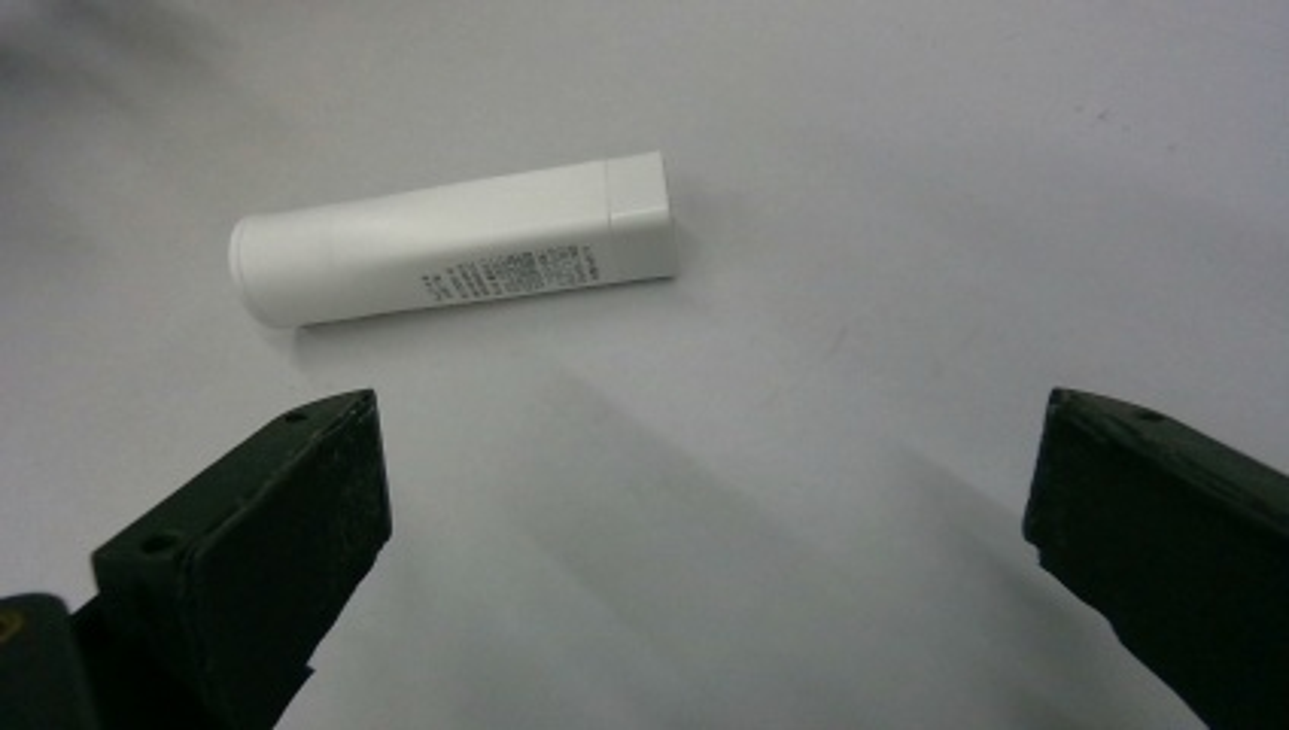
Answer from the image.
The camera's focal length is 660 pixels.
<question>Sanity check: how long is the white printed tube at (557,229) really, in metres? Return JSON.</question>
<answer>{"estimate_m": 0.088}</answer>
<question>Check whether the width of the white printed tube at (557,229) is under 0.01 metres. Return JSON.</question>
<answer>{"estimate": false}</answer>
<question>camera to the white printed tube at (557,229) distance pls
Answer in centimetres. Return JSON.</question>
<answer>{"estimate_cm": 12.8}</answer>
